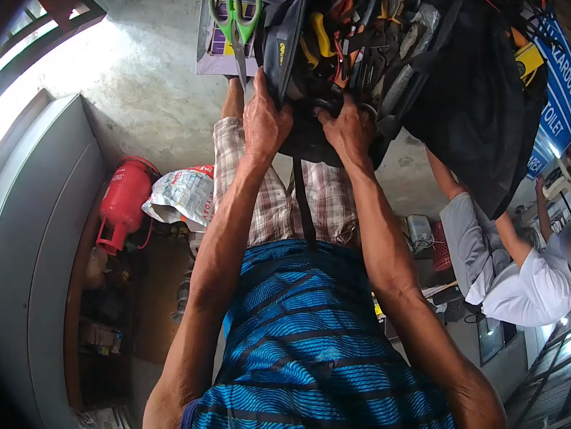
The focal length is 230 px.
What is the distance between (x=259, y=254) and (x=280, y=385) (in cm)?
27.8

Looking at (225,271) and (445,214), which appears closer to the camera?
(225,271)

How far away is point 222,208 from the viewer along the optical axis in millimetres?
328

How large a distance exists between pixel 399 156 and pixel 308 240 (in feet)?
3.801

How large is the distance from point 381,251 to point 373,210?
0.205ft

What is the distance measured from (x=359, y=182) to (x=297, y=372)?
0.272 metres

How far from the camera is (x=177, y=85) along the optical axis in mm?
843

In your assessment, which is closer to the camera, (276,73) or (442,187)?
(276,73)

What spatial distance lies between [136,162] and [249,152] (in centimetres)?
121.7

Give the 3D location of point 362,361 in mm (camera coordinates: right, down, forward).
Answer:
(69, 139, 169)

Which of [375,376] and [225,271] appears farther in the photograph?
[225,271]

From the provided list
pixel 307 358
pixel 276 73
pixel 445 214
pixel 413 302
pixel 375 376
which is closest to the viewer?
pixel 375 376

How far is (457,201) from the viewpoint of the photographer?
799 mm

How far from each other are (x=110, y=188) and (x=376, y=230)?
1.340m

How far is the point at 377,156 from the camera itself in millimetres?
369

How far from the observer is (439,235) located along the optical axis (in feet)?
6.478

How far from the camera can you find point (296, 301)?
258 mm

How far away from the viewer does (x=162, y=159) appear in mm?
1200

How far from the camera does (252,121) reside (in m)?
0.324

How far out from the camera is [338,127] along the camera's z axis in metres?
0.334

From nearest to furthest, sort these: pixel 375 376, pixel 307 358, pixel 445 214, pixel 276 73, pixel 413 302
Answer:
pixel 375 376 → pixel 307 358 → pixel 413 302 → pixel 276 73 → pixel 445 214

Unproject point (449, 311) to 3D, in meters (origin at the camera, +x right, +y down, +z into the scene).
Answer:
(1.861, 1.146, 1.908)

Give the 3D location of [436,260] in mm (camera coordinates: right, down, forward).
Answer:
(1613, 507, 1992)
